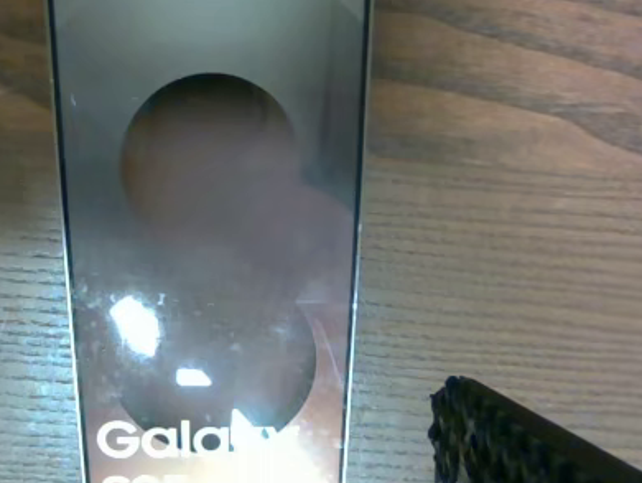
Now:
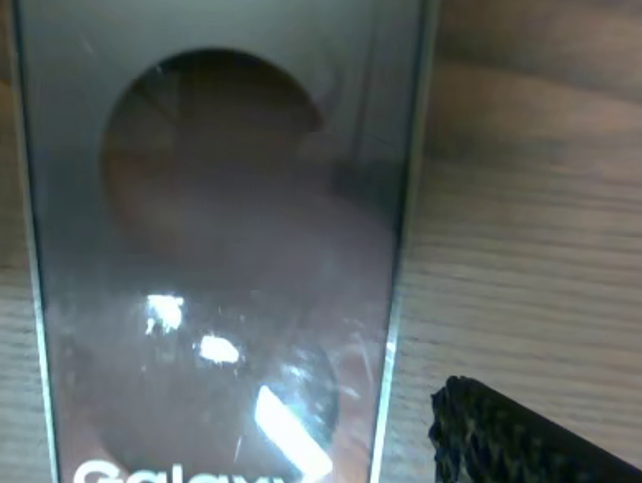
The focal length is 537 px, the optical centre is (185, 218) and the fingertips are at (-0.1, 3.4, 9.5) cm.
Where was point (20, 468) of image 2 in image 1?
[48, 436]
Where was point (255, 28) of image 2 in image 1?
[241, 57]
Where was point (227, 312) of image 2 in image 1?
[224, 284]
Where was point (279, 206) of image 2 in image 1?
[262, 197]
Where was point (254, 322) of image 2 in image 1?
[245, 291]
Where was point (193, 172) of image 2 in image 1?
[194, 171]
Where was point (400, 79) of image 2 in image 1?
[350, 94]
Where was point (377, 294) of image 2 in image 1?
[342, 264]
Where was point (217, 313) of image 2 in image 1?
[215, 286]
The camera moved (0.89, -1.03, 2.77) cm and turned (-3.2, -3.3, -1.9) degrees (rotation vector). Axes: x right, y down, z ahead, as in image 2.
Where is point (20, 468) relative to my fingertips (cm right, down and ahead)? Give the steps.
Match in image 1: (48, 436)
Lens distortion: small
Without the rotation = (48, 436) rotated by (3.2, 3.3, 1.9) degrees = (77, 395)
Parallax in y = 395 − 468 = -73 px
Pixels from centre = 395 − 218 = 177 px
Depth = (focal length × move down − pixels from centre × move ahead) ÷ parallax = (537 × (-1.03) − 177 × 2.77) ÷ (-73) = (-553.11 − 490.29) ÷ (-73) = -1043.4 ÷ (-73) = 14.3 cm
Right of the camera = (x − centre x) × depth ÷ focal length = (20 − 185) × 14.3 ÷ 537 = -4.4 cm
Down from the camera = (y − centre y) × depth ÷ focal length = (468 − 218) × 14.3 ÷ 537 = 6.7 cm
From the fingertips = (right, down, depth) − fingertips = (-4.4, 6.7, 14.3) − (-0.1, 3.4, 9.5) = (-4.3, 3.3, 4.8) cm
Would closing now pinch that exact spot? no
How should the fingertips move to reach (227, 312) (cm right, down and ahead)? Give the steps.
Match in image 1: (224, 284)
Lens distortion: small
Without the rotation = (224, 284) rotated by (3.2, 3.3, 1.9) degrees = (253, 256)
Parallax in y = 256 − 312 = -56 px
Pixels from centre = 256 − 218 = 38 px
Depth = (focal length × move down − pixels from centre × move ahead) ÷ parallax = (537 × (-1.03) − 38 × 2.77) ÷ (-56) = (-553.11 − 105.26) ÷ (-56) = -658.37 ÷ (-56) = 11.8 cm
Right of the camera = (x − centre x) × depth ÷ focal length = (227 − 185) × 11.8 ÷ 537 = 0.9 cm
Down from the camera = (y − centre y) × depth ÷ focal length = (312 − 218) × 11.8 ÷ 537 = 2.1 cm
From the fingertips = (right, down, depth) − fingertips = (0.9, 2.1, 11.8) − (-0.1, 3.4, 9.5) = (1.0, -1.3, 2.3) cm
Would closing now pinch that exact spot? no
